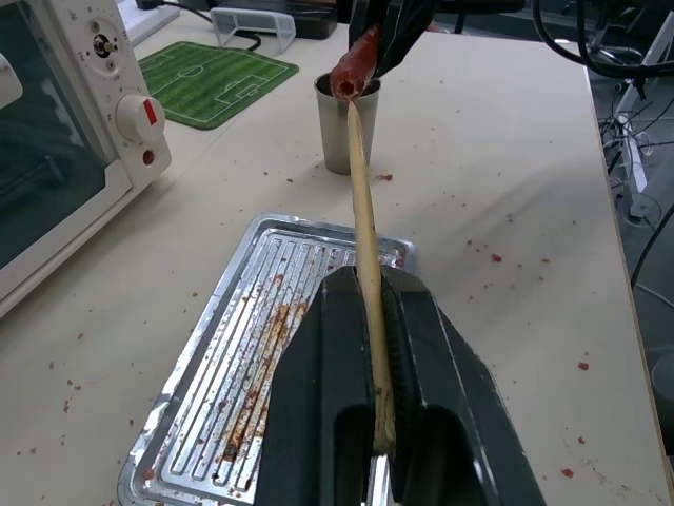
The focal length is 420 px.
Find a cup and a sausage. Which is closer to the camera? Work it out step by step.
Cup: at (333, 110), depth ≈ 36.4 cm
Sausage: at (352, 74), depth ≈ 16.5 cm
Comparison: 16.5 < 36.4
Answer: sausage
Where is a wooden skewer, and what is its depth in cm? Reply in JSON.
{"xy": [365, 236], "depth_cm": 9.7}
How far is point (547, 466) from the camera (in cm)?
22.3
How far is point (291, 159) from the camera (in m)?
0.435
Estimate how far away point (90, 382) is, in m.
0.264
